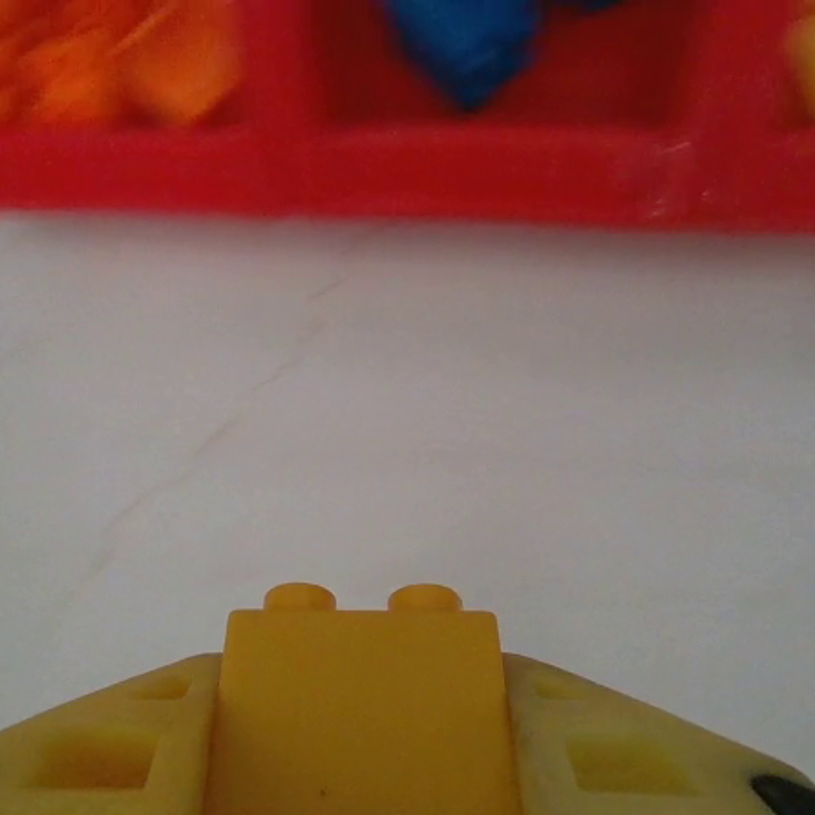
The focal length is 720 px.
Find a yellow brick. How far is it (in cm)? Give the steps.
Pixel: (364, 720)
Opposite edges: (212, 731), (510, 731)
Apparent size = 510 - 212 = 298 px
True size ~ 3.1 cm
Distance from the camera = focal length * true size / apparent size = 720 * 3.1 / 298 = 7.5 cm
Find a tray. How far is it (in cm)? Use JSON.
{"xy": [136, 176], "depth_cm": 22.8}
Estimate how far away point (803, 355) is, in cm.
21.9
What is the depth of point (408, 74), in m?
0.250
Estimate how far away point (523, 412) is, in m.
0.232
